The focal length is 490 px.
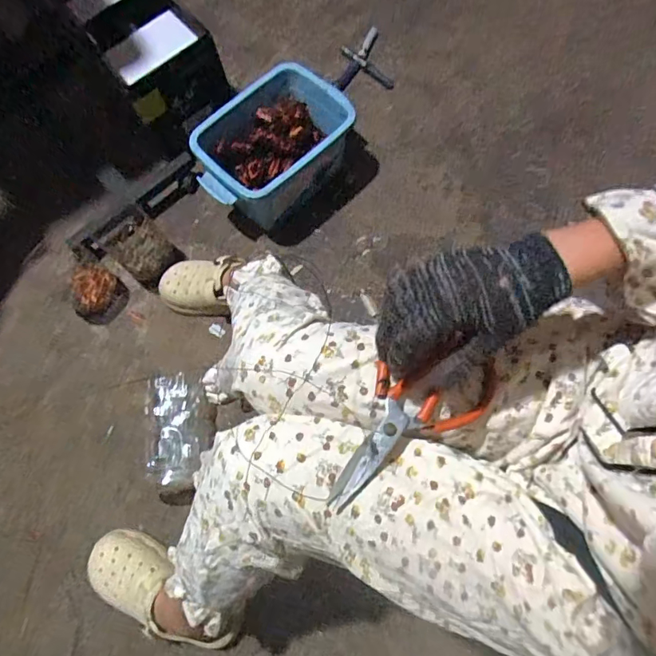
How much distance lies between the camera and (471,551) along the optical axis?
0.412m

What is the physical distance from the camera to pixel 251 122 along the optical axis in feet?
2.844

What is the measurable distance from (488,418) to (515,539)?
106mm

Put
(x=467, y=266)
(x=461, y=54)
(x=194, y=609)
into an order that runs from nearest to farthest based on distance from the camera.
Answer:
(x=467, y=266) < (x=194, y=609) < (x=461, y=54)

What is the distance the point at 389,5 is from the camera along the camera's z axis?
1006 mm

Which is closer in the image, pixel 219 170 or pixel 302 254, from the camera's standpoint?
pixel 219 170

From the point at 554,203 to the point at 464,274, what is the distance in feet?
2.286

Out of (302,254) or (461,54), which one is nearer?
(302,254)

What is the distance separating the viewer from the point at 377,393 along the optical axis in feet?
1.490

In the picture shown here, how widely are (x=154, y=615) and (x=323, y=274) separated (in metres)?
0.606

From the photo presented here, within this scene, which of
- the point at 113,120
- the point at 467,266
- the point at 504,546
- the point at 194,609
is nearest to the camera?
the point at 467,266

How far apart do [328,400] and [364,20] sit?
921mm

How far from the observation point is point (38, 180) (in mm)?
937

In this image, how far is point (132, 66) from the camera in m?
0.811

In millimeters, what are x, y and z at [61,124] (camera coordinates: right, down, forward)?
(-471, -359, 860)

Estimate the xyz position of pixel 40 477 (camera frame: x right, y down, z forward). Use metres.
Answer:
(-0.514, 0.267, 0.869)

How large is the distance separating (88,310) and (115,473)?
11.85 inches

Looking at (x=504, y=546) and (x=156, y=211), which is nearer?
(x=504, y=546)

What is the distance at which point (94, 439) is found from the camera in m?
0.841

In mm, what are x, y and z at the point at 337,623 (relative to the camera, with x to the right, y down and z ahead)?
(16, 478, 785)

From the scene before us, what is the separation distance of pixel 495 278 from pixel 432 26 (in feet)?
3.181

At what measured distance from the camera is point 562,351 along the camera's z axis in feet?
1.517

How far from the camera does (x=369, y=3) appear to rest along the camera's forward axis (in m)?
1.005
